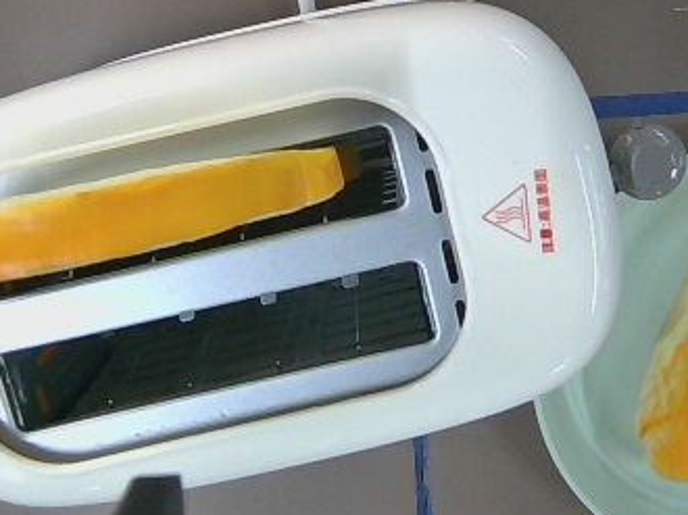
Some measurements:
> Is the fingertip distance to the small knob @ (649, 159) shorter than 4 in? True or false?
false
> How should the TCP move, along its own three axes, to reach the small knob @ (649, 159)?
right: 2.6 in, up: 1.4 in and forward: 5.8 in
